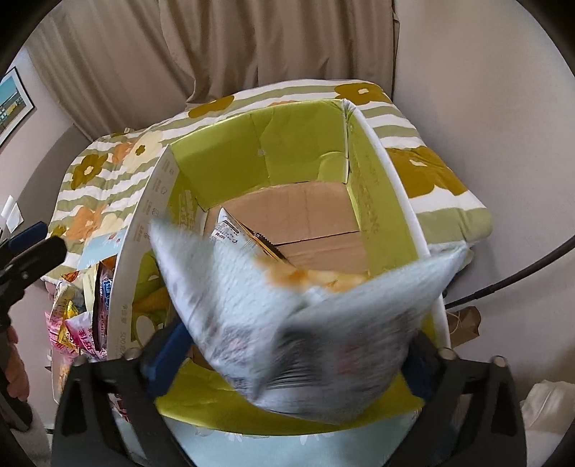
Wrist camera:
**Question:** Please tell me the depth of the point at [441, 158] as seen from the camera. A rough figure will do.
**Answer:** From the viewpoint of this photo, the point at [441, 158] is 69 cm away.

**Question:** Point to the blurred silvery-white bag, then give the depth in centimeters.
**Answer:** [288, 316], 7 cm

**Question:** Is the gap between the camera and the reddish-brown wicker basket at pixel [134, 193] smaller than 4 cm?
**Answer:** The camera can't see the reddish-brown wicker basket from here.

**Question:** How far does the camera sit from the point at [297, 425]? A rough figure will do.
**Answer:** The photo places the point at [297, 425] at a depth of 10 cm.

